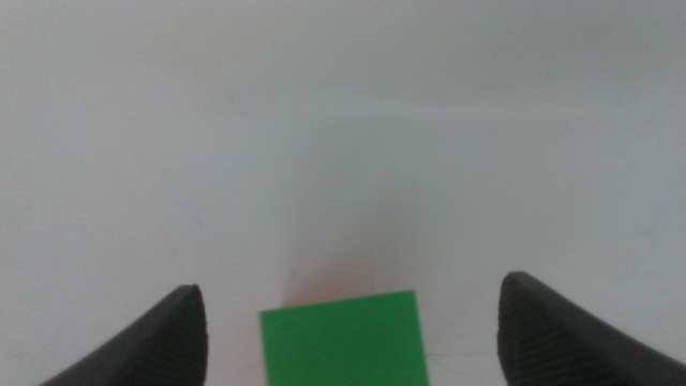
Distance from the fingertips to the green cube at (341, 342): 2.9 centimeters.
